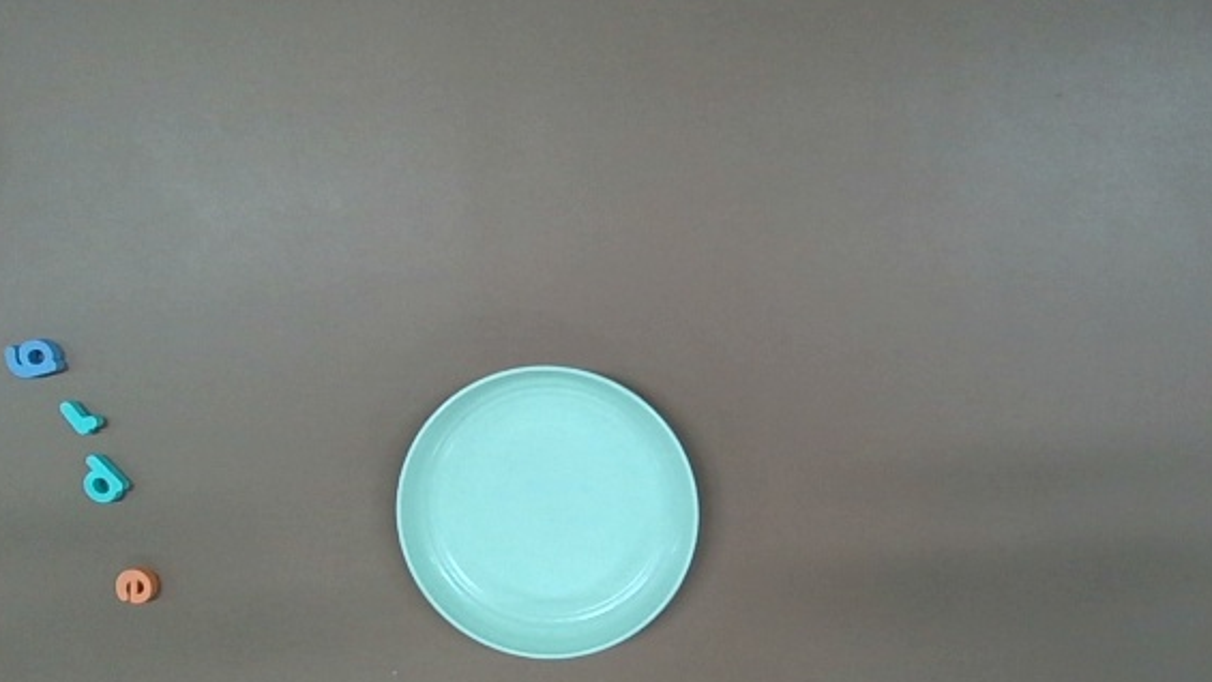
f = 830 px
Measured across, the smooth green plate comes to 19.8 cm.
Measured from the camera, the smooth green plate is 56.2 cm away.
